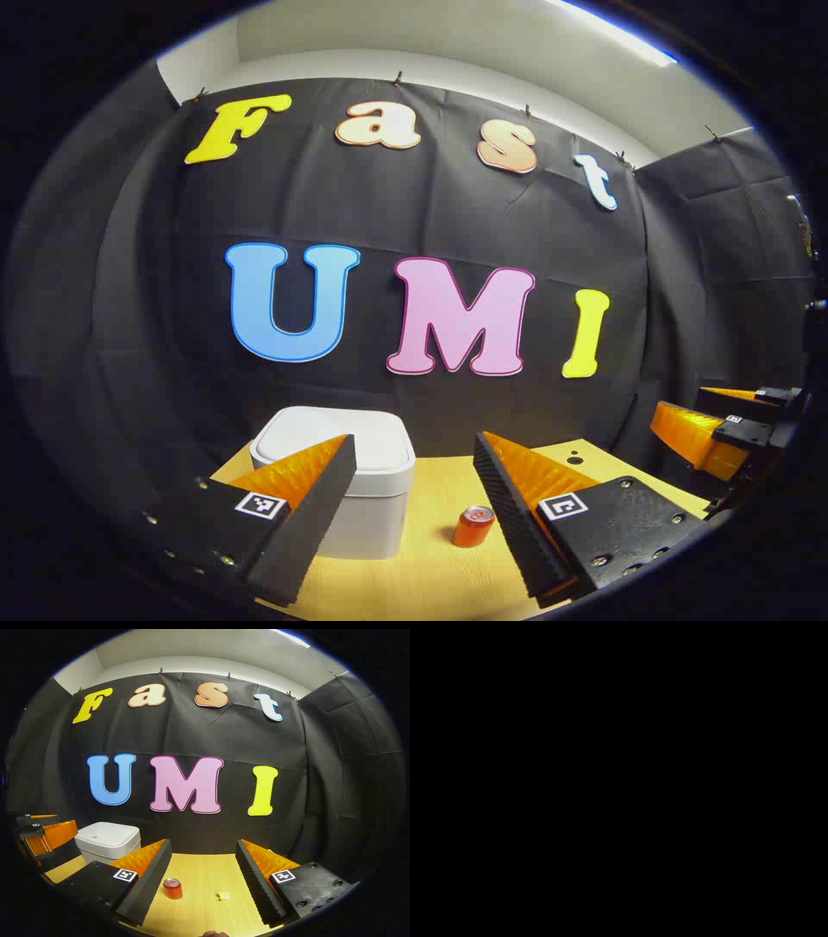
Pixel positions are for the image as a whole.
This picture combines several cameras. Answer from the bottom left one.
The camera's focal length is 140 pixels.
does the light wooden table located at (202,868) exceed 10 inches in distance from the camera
yes
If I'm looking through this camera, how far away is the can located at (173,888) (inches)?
12.7 inches
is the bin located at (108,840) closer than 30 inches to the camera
yes
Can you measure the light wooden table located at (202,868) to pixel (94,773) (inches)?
33.2 inches
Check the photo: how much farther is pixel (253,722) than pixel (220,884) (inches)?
9.9 inches
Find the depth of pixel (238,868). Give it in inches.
23.6 inches
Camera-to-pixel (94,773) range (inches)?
22.7 inches
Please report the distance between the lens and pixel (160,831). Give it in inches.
26.8 inches
